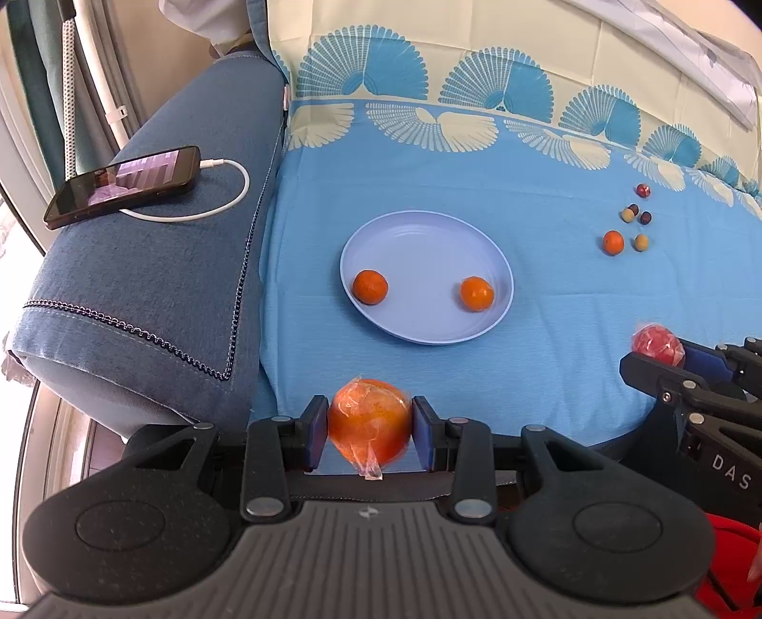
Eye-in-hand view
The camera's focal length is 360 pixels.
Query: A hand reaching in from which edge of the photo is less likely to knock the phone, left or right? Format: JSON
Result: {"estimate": "right"}
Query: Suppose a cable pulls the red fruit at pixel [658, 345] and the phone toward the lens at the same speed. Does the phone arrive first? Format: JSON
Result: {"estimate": "no"}
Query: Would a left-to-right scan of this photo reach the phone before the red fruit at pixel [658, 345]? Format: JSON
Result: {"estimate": "yes"}
